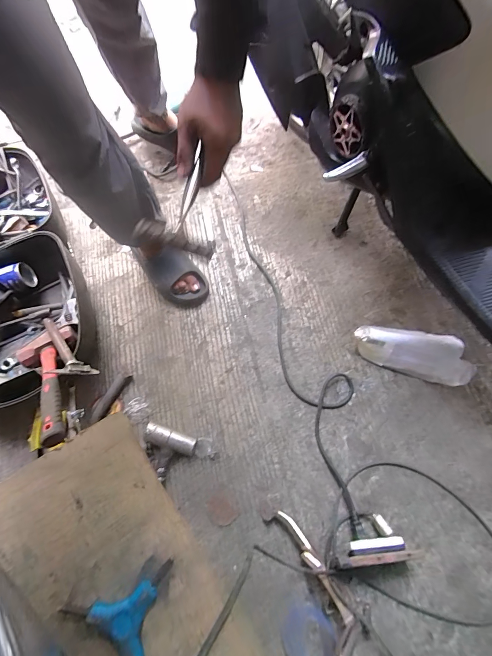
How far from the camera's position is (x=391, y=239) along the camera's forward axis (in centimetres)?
92.3

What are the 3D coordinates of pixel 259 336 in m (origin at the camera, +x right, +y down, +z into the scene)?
(0.035, 0.023, 0.830)

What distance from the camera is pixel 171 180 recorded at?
3.338 ft

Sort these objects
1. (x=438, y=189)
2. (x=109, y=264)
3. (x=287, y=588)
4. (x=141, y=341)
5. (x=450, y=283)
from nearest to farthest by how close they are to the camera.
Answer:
(x=438, y=189)
(x=450, y=283)
(x=287, y=588)
(x=141, y=341)
(x=109, y=264)

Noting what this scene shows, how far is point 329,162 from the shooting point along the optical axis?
0.71 meters

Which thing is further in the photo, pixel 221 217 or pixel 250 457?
pixel 221 217

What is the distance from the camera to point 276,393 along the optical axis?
2.544ft

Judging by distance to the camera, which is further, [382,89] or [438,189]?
[438,189]

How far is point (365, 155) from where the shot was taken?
0.55 m

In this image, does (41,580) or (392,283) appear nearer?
(41,580)

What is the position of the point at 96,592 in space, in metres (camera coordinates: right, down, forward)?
(-0.135, 0.239, 0.282)

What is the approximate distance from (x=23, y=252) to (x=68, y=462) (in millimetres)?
735

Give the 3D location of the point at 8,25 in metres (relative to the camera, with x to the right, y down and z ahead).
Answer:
(-0.258, -0.329, 0.339)

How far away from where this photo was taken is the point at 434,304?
0.84m

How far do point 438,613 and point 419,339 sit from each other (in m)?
0.55

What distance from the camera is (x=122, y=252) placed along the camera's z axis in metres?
0.92

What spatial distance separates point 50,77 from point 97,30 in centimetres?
30.0

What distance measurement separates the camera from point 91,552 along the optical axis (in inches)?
11.48

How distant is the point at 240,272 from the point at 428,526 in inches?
29.30

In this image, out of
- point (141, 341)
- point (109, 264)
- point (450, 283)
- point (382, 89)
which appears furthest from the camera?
point (109, 264)

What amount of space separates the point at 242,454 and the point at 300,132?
3.325 feet

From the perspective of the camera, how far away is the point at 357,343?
0.80 m

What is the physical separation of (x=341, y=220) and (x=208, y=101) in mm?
646
